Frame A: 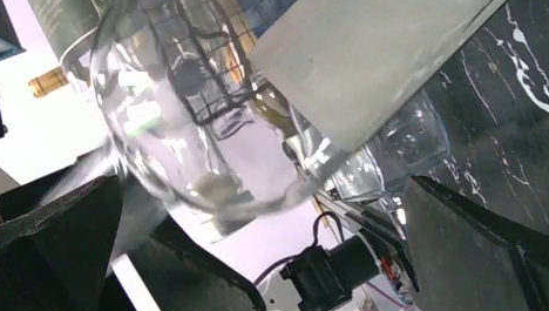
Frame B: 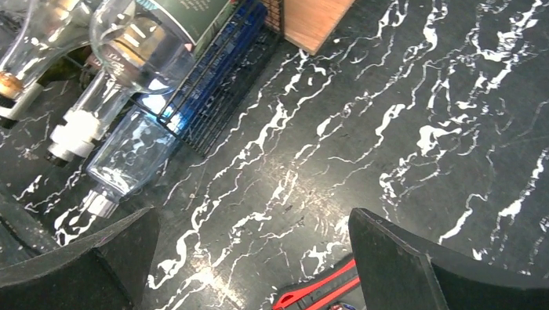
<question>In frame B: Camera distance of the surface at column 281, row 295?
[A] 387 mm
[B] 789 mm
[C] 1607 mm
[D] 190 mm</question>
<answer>A</answer>
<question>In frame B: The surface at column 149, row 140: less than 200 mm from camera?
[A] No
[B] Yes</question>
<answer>A</answer>
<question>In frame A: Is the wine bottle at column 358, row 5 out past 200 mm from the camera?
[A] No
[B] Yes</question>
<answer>A</answer>
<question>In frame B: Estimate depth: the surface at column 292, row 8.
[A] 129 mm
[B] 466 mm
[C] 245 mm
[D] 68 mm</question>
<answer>B</answer>
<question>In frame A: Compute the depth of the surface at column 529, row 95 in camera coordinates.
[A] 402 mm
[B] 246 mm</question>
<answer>B</answer>
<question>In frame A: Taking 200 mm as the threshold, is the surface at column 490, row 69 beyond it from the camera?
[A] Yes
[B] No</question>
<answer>A</answer>
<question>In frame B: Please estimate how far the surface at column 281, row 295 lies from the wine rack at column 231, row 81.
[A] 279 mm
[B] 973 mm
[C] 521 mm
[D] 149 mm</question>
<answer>A</answer>
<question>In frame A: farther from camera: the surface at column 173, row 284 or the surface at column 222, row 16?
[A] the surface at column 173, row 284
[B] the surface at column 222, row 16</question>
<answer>A</answer>
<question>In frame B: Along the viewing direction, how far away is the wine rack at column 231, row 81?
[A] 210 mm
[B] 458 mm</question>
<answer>B</answer>
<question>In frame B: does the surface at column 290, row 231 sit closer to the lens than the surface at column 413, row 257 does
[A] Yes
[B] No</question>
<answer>B</answer>
